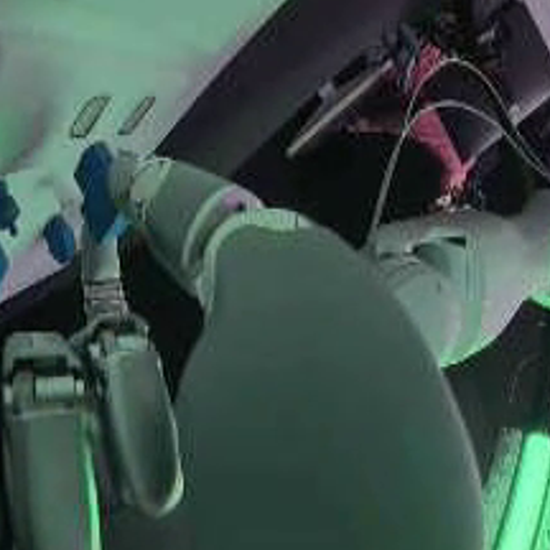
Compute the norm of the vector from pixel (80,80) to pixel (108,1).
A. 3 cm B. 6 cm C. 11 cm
A. 3 cm
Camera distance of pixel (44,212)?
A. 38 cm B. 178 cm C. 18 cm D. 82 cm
C. 18 cm
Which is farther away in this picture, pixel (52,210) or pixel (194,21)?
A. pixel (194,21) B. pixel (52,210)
B. pixel (52,210)
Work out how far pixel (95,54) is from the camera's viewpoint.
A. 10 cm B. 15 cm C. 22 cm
A. 10 cm
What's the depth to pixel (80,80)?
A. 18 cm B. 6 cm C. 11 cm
C. 11 cm
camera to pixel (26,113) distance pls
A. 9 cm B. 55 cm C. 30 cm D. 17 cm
A. 9 cm
